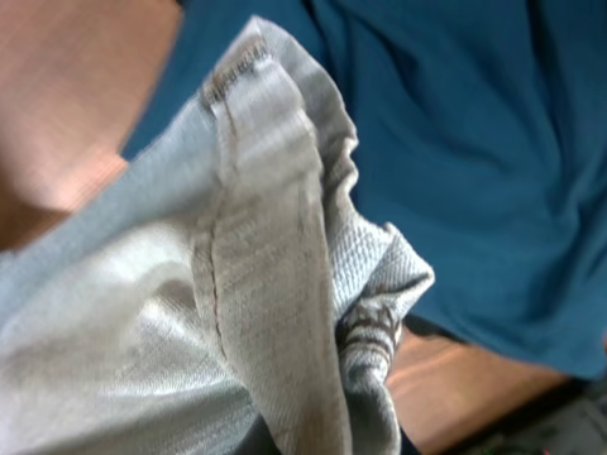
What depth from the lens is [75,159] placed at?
1.023ft

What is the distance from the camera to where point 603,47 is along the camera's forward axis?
240 millimetres

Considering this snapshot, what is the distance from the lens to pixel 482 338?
311 millimetres

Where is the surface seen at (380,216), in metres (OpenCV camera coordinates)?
(0.053, -0.007, 0.279)

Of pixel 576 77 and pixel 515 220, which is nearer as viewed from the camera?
pixel 576 77

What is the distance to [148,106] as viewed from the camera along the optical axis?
0.293m

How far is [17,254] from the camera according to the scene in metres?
0.334

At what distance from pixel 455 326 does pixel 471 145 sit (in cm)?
14.0

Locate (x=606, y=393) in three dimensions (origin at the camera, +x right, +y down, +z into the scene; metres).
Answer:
(0.256, 0.141, 0.325)

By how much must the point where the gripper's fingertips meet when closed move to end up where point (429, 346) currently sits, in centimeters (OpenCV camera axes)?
(9.9, 6.6, 24.2)

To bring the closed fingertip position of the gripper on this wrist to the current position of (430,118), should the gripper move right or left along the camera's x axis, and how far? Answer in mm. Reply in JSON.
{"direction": "right", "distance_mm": 74}

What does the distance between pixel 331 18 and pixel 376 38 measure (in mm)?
29

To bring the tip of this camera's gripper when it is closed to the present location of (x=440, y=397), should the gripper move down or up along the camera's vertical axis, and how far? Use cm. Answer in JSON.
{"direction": "down", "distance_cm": 11.6}

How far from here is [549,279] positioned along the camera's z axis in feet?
0.954

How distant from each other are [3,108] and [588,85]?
396 millimetres

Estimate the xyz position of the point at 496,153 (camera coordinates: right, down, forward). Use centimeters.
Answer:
(12.8, -4.9, 26.3)

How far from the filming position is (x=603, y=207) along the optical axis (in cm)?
26.9

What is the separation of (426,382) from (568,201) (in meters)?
0.188

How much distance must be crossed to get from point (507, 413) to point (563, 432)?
45 millimetres

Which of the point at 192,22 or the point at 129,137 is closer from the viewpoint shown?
the point at 192,22

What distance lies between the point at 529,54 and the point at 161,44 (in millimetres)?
237

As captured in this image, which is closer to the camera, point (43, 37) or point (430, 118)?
point (430, 118)

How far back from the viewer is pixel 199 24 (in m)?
0.267

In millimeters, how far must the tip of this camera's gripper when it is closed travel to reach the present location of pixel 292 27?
224

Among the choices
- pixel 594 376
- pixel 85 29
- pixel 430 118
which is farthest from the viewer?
pixel 594 376

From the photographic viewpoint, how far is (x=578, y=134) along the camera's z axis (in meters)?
0.255

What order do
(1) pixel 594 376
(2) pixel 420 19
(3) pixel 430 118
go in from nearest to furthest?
1. (2) pixel 420 19
2. (3) pixel 430 118
3. (1) pixel 594 376
